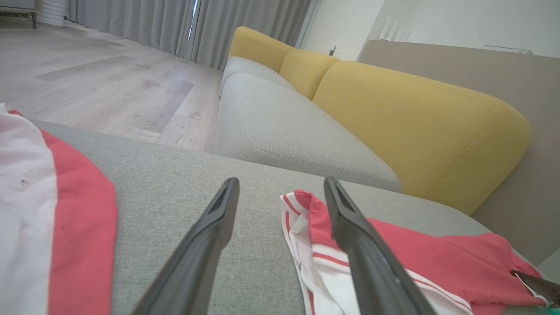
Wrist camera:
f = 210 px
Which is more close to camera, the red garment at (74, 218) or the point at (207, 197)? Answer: the red garment at (74, 218)
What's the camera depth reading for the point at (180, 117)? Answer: around 126.3 centimeters
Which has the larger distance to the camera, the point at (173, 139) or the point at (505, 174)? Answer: the point at (173, 139)
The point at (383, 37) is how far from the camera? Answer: around 162.4 centimeters
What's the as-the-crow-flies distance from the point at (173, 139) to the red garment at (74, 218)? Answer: around 97.8 centimeters
